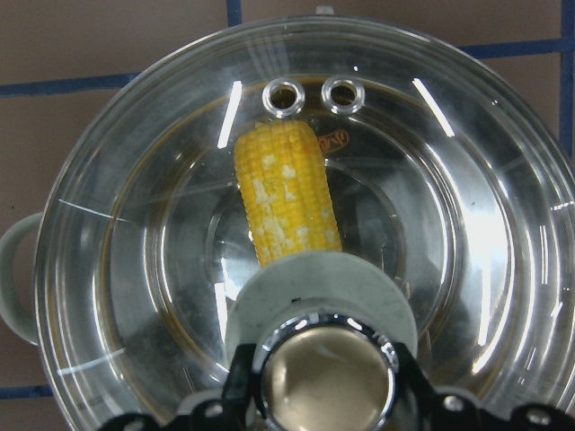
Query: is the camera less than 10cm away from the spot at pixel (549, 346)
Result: Nope
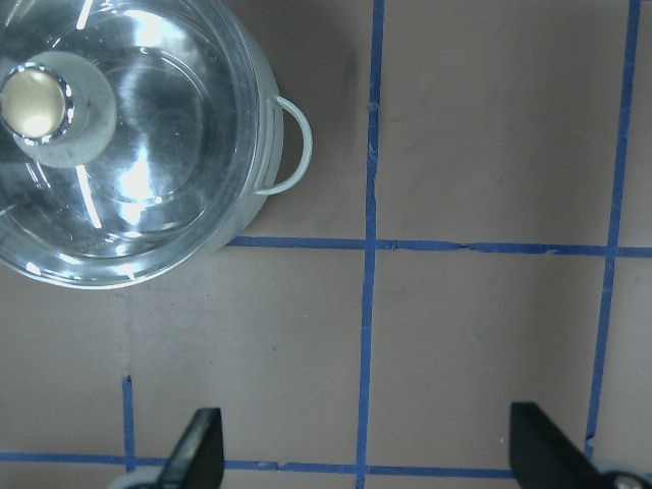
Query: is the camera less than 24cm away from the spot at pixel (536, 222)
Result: Nope
